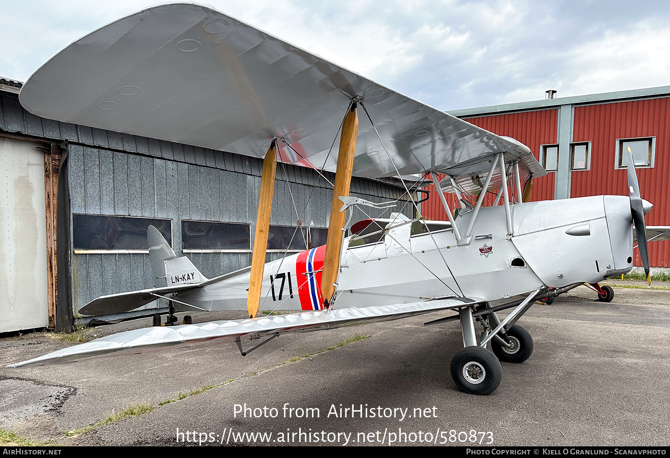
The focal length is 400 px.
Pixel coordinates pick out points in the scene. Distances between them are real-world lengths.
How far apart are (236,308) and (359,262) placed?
7.02 ft

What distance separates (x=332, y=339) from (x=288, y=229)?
5.71 m

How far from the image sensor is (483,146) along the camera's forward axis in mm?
4645

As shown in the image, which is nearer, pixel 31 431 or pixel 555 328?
pixel 31 431

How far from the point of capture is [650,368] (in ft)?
15.6

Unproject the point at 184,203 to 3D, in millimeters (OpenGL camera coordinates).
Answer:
(-3451, 580, -9156)

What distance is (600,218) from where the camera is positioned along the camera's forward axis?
402 centimetres

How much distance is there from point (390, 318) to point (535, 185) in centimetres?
1345

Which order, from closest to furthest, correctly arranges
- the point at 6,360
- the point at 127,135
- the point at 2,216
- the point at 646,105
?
the point at 6,360
the point at 2,216
the point at 127,135
the point at 646,105

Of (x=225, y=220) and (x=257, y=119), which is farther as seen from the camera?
(x=225, y=220)

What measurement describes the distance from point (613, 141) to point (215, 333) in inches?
637

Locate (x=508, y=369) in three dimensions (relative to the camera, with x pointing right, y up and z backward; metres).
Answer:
(2.06, -1.68, -4.75)

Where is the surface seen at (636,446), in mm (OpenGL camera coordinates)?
(2087, -1508, -2762)

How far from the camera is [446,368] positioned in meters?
4.77

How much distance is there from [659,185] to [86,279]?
1691 centimetres

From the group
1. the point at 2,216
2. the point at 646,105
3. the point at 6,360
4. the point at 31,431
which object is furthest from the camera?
the point at 646,105

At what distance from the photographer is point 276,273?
5.69m

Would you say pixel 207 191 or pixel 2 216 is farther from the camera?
pixel 207 191

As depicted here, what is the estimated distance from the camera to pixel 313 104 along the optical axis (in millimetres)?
3686

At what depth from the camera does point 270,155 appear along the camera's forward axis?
14.8 ft

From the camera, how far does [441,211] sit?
16.6 metres

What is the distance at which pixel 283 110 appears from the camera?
12.3 feet

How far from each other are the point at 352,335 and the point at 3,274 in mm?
5990
